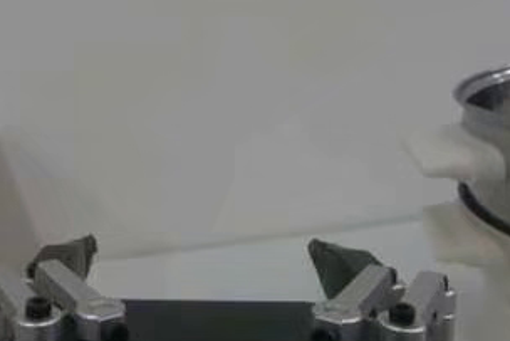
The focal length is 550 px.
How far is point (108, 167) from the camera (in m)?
0.73
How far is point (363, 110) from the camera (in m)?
0.69
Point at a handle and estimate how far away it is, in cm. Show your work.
Position in the image: (452, 155)
Edges: (410, 153), (500, 153)
Apparent size = 500 - 410 = 90 px
Real size: about 5.4 cm
Distance = focal length * real size / apparent size = 550 * 5.4 / 90 = 33.0 cm
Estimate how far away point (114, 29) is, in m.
0.70
